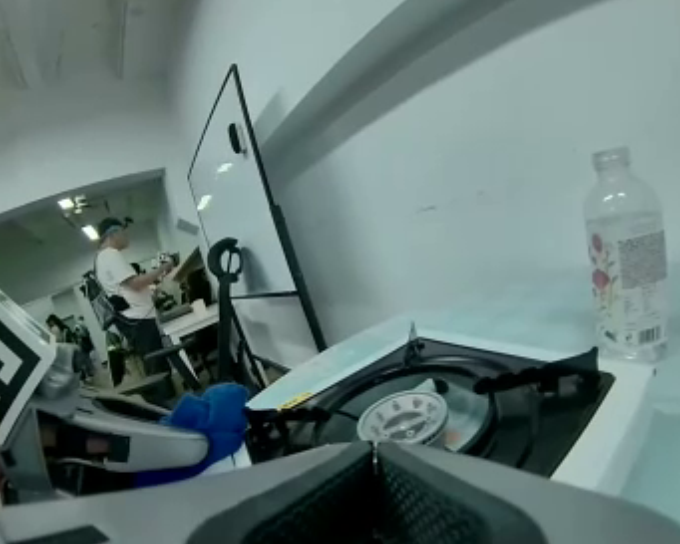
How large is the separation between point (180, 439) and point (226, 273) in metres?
1.161

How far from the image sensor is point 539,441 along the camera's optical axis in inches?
4.95

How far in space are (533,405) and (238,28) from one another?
1.757 meters

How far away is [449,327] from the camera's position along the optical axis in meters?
0.535

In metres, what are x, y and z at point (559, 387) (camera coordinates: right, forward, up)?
(0.139, 0.154, -0.074)

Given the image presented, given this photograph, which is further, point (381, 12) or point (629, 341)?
point (381, 12)

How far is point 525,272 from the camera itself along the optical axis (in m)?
0.699

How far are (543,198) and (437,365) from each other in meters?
0.607

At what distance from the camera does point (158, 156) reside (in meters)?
2.524

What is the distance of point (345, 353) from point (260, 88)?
1.186 m

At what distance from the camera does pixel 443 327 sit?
0.546 m

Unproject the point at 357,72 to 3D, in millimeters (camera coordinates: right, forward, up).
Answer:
(43, 881, 645)

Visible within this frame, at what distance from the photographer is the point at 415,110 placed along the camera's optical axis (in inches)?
32.49

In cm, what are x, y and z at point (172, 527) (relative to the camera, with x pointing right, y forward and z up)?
(-3.6, 4.6, -5.0)

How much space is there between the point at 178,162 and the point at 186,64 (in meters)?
0.918

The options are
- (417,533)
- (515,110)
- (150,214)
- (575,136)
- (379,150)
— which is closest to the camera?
(417,533)

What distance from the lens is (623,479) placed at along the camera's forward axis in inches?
4.28

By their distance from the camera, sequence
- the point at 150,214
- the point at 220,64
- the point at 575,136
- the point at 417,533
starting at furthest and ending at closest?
the point at 150,214 → the point at 220,64 → the point at 575,136 → the point at 417,533

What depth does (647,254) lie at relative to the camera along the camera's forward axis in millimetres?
200

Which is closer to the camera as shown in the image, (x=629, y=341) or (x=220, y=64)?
(x=629, y=341)

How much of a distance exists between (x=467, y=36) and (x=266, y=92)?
84.2cm

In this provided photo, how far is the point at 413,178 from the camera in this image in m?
0.911

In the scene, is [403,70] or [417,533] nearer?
[417,533]
